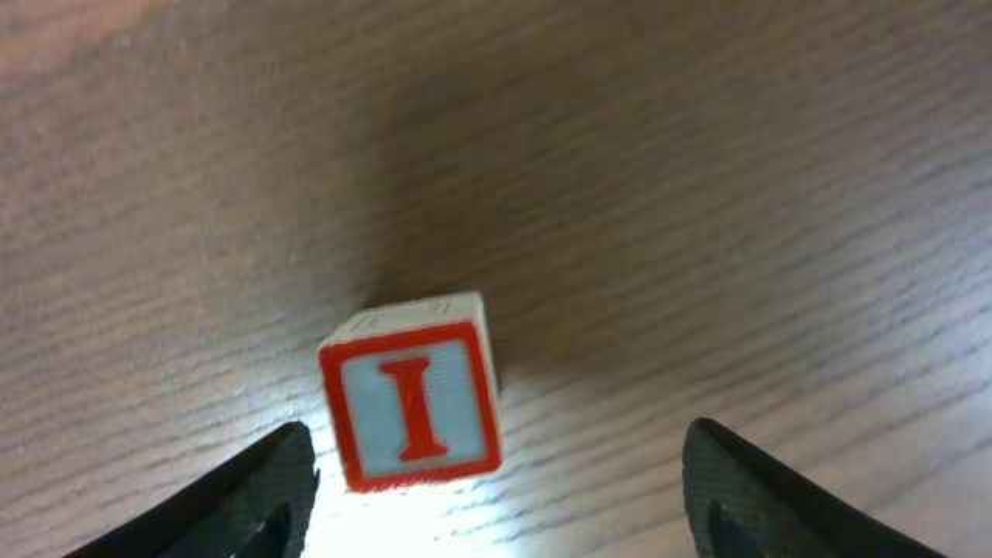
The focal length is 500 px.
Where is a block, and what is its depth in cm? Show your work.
Pixel: (405, 357)
Opposite edges: (330, 407), (494, 380)
Size in pixels = sqrt((494 - 330)^2 + (407 - 380)^2) = 166 px
Actual size: about 3.0 cm
Distance from the camera = focal length * actual size / size in pixels = 500 * 3.0 / 166 = 9.0 cm
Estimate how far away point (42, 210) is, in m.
0.114
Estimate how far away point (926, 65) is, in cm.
11.5
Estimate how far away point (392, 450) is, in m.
0.091
